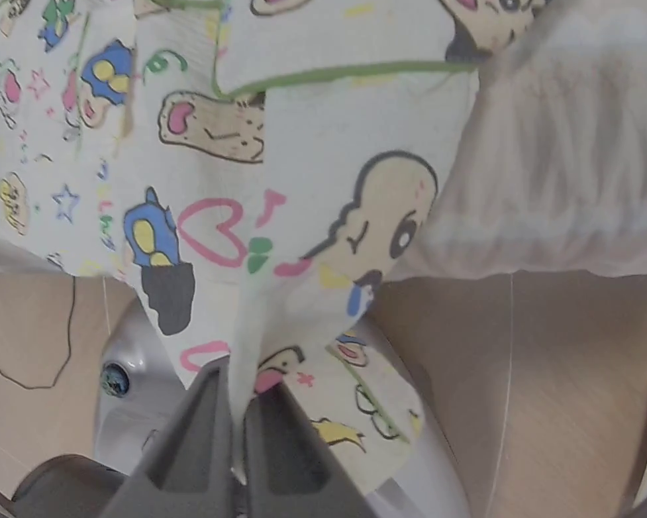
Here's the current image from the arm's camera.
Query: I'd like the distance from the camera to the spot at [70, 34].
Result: I'd say 0.144 metres.
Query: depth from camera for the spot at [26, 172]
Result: 0.173 metres.
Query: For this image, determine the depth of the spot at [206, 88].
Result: About 0.115 metres from the camera.
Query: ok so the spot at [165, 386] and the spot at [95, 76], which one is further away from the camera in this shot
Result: The spot at [165, 386], by depth.
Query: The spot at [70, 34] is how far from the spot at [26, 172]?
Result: About 0.103 metres, straight-line.
